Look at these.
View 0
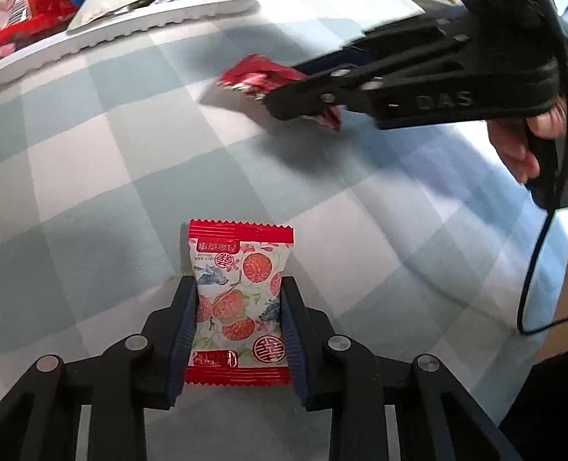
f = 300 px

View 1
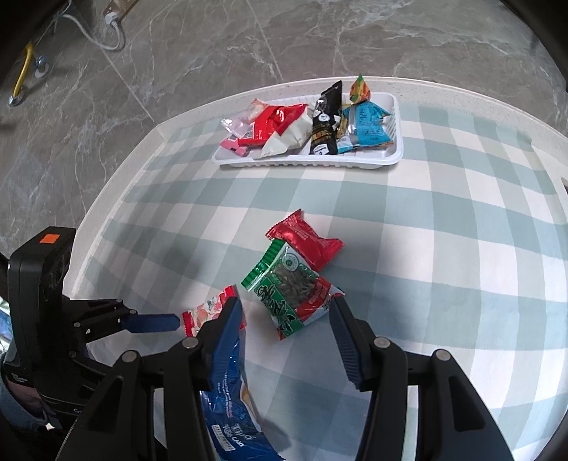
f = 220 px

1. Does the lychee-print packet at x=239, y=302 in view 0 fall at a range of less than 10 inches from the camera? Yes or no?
yes
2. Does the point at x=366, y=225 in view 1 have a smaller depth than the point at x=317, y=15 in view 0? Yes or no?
yes
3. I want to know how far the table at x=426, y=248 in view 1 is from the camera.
approximately 6.8 inches
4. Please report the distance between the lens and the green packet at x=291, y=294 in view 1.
approximately 7.1 inches
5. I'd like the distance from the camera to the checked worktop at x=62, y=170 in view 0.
approximately 4.9 inches
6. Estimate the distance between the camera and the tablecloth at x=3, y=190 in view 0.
approximately 4.3 inches
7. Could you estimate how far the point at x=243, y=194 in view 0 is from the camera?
approximately 6.0 inches
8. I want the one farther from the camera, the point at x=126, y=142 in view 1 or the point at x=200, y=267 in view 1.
the point at x=126, y=142 in view 1
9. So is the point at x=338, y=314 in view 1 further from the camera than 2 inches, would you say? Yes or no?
yes
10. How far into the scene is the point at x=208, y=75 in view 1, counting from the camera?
approximately 14.2 inches
